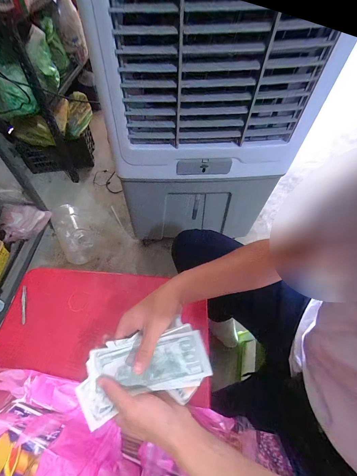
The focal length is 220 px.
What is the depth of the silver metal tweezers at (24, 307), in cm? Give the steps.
Edges: (24, 285), (22, 324)
Real size across the view ≈ 8.5 cm
Size in pixels = √((24 - 22)² + (324 - 285)²) = 39 px
Distance = focal length · real size / size in pixels = 220 · 8.5 / 39 = 47.9 cm
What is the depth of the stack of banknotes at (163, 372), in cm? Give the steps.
Edges: (76, 397), (206, 352)
Real size across the view ≈ 19.3 cm
Size in pixels = √((206 - 76)² + (397 - 352)²) = 138 px
Distance = focal length · real size / size in pixels = 220 · 19.3 / 138 = 30.8 cm
